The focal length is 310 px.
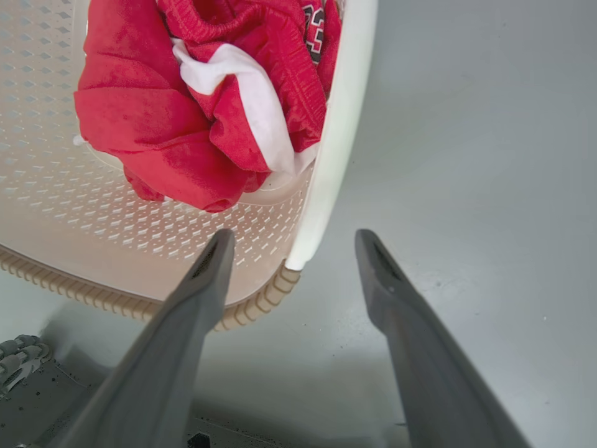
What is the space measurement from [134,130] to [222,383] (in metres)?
0.346

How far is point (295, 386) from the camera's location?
389 millimetres

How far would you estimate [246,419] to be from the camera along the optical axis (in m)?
0.425

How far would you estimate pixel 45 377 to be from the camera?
15.85 inches

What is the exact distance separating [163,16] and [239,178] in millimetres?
140

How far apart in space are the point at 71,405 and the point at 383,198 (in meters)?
0.471

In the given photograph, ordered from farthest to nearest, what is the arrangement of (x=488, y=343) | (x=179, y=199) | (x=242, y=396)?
(x=242, y=396) > (x=488, y=343) > (x=179, y=199)

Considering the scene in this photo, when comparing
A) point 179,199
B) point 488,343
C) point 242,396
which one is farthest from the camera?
point 242,396

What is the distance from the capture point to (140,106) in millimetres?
217

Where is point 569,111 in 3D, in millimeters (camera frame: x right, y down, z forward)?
(233, -97, 261)

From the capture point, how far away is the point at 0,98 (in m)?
0.257

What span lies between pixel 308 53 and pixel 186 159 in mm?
125

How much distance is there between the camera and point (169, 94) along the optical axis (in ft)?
0.739

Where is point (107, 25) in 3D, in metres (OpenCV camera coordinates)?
(-0.139, -0.145, 0.212)

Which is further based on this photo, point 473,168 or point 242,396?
point 242,396

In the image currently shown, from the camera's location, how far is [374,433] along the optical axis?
0.387m

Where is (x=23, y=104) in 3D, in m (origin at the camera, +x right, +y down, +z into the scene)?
(-0.262, -0.114, 0.273)

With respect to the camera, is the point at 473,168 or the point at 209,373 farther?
the point at 209,373

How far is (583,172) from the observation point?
266 millimetres

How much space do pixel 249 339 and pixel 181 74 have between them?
0.300m

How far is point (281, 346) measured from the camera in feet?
1.225

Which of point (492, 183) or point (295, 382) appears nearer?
point (492, 183)

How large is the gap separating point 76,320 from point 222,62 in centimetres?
40.8
